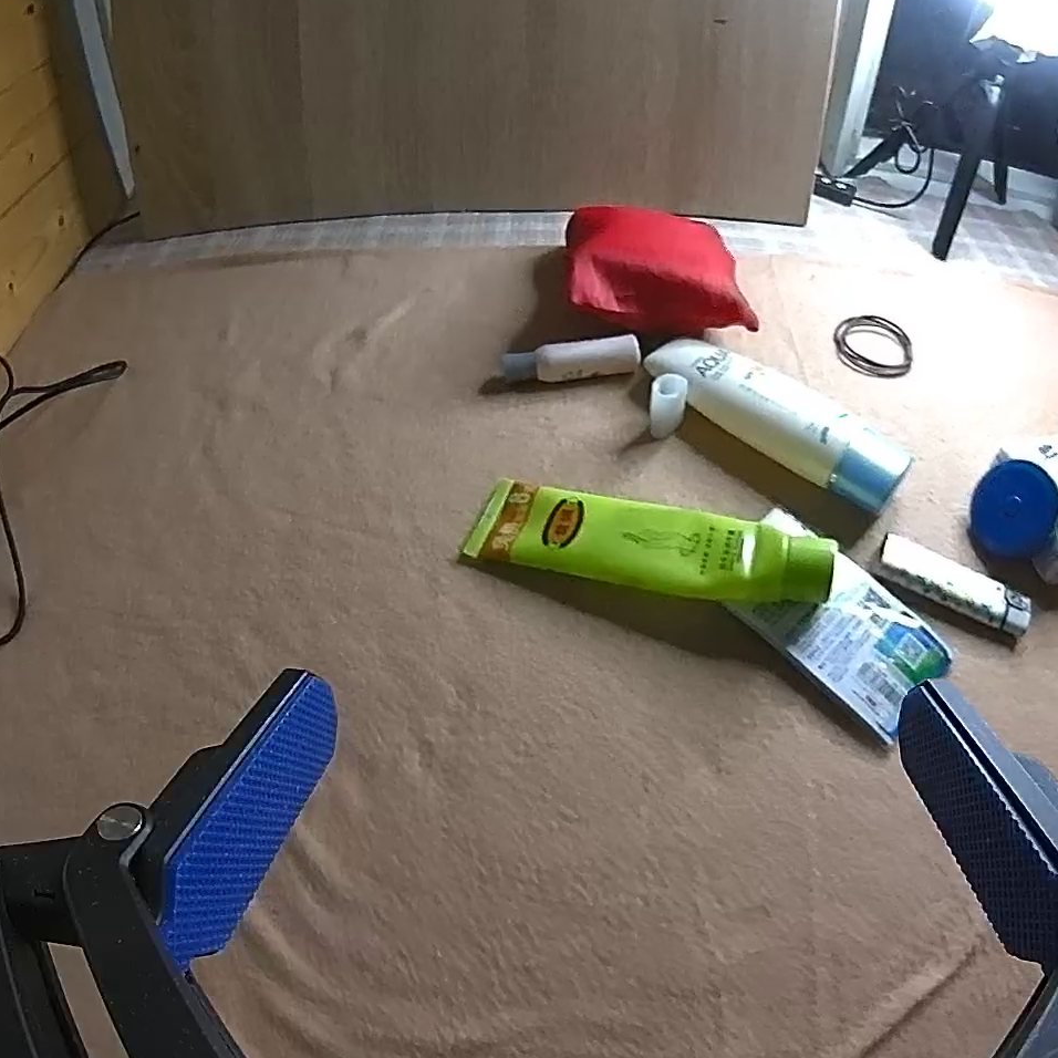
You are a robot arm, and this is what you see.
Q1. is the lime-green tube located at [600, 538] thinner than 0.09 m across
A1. Yes

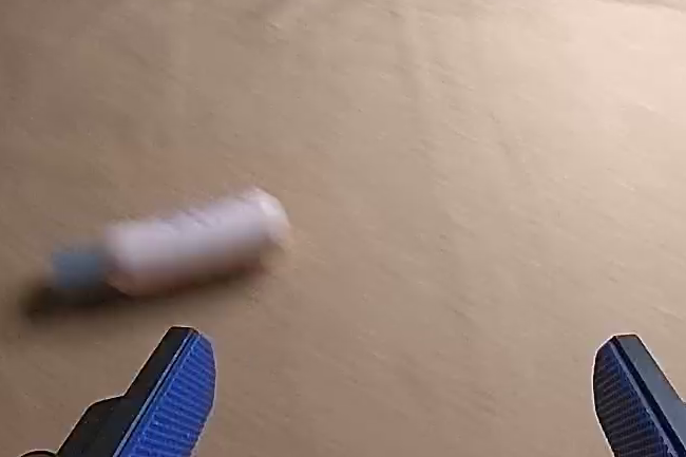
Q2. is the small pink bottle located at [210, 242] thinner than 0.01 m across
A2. No

